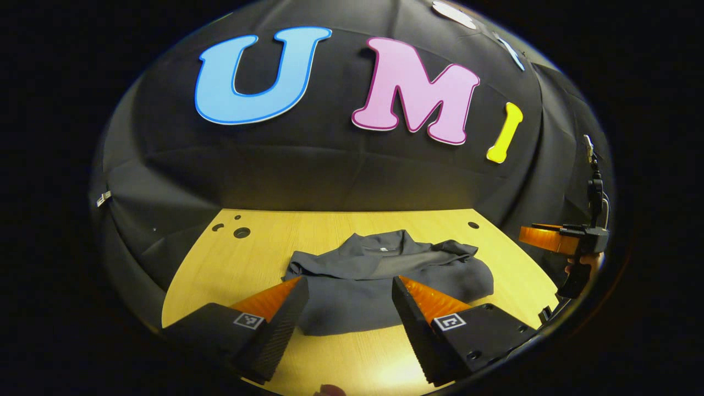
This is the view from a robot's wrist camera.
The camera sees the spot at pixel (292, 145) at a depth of 0.389 meters.
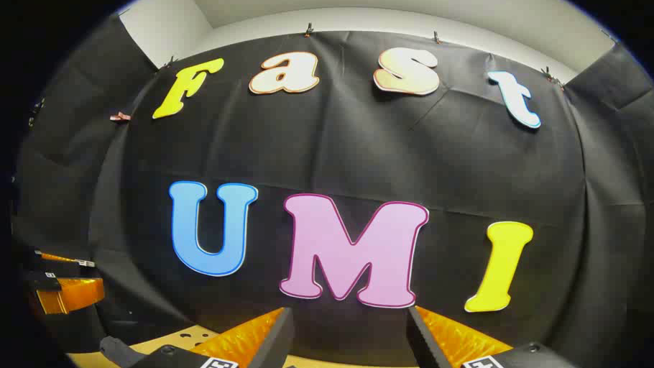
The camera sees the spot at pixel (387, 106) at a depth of 0.599 meters.
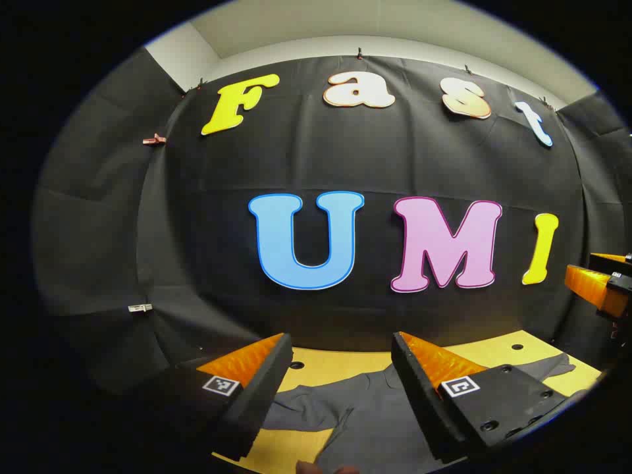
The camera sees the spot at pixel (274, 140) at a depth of 0.600 meters.
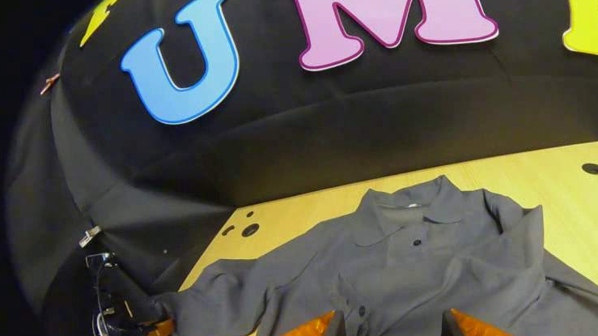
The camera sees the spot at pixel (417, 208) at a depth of 0.437 meters.
